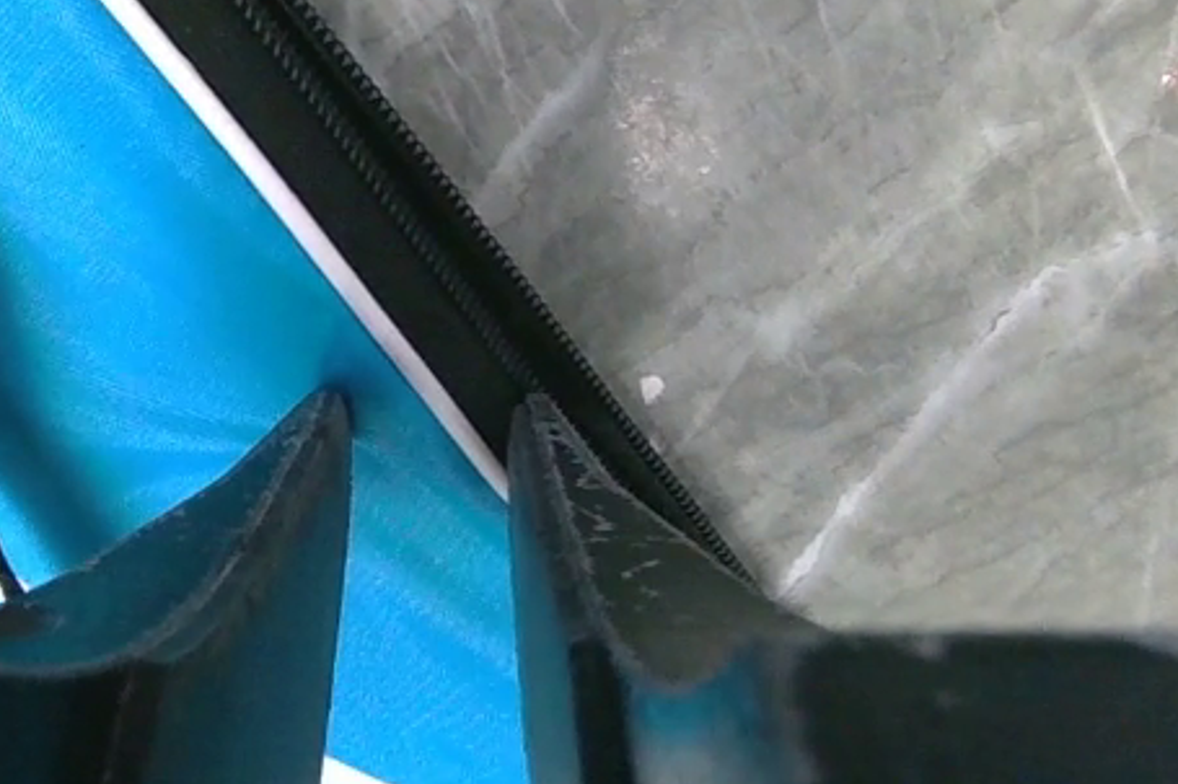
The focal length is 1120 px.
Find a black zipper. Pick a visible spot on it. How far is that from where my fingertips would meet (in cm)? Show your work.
Where the fingertips would meet: pixel (430, 407), depth ≈ 14.9 cm
Black zipper: pixel (366, 153), depth ≈ 13.3 cm
Forward = object depth − fingertip depth = 13.3 − 14.9 = -1.6 cm
Right of the fingertips ≈ -0.7 cm
Down from the fingertips ≈ -3.2 cm
Distance = √(forward² + right² + down²) = √((-1.6)² + (-0.7)² + (-3.2)²) = 3.6 cm
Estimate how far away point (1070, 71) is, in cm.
13.3
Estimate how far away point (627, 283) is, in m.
0.148
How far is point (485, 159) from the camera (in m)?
0.138
